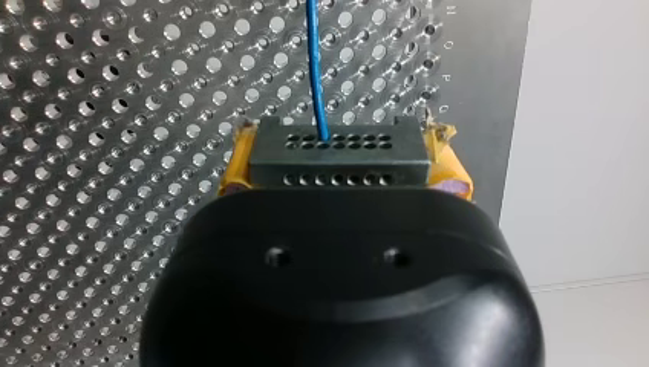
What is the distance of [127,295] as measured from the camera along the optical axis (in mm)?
346

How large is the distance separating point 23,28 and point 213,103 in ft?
0.36

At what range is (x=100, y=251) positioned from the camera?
12.85 inches

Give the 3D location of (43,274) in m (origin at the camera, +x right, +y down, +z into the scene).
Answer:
(-0.201, 0.062, 0.331)

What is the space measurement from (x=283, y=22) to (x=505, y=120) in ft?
0.52

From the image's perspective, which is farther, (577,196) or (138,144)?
(577,196)

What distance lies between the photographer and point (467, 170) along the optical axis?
0.32 m

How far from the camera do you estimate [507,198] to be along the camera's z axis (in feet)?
3.82

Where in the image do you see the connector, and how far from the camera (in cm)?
(337, 164), 12.5 cm

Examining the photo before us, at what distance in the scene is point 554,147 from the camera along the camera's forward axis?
111.0cm

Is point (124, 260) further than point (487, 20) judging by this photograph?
Yes

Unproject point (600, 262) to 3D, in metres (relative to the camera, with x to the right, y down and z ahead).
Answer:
(0.774, 0.206, 1.285)

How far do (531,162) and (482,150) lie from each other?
899 mm

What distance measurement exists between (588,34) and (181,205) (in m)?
1.01

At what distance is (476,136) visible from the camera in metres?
0.31

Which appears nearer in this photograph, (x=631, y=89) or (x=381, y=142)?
(x=381, y=142)

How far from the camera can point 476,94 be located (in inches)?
11.74

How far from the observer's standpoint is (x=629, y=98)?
107.2 cm
